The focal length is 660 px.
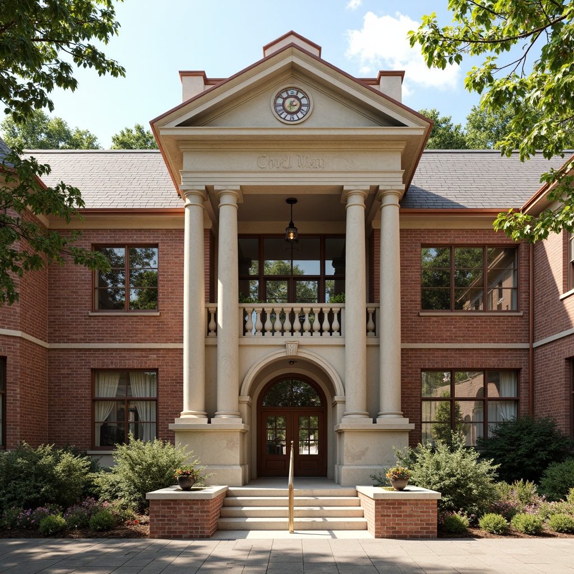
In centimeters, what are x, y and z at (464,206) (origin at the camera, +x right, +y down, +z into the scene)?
(510, -231, 1886)

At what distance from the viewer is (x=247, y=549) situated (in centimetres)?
1086

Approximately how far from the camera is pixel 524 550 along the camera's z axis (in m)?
10.7

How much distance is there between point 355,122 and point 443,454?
815cm

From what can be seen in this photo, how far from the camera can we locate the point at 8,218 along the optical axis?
1104 centimetres

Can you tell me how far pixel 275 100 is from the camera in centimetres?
1619

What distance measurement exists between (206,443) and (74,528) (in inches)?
137

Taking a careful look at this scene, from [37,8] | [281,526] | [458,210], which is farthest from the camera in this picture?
[458,210]

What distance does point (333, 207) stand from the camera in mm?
18250

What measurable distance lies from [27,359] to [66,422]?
7.47 feet

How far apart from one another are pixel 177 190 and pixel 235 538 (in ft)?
35.2

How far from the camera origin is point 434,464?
43.3 ft

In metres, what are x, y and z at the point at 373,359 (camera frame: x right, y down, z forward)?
(2.17, 1.80, 16.44)

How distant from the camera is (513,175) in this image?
2147 centimetres

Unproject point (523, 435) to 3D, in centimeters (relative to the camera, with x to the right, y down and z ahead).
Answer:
(581, 365, 1611)

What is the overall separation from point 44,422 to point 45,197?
8.55 m

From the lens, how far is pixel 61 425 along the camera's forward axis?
17.9 metres

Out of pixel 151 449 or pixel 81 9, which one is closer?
pixel 81 9

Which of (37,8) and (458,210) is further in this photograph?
(458,210)

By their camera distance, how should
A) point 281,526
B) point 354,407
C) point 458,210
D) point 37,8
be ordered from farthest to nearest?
point 458,210 > point 354,407 > point 281,526 > point 37,8

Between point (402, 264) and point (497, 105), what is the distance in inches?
314

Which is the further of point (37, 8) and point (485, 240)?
point (485, 240)

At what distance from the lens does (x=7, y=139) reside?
4219 centimetres
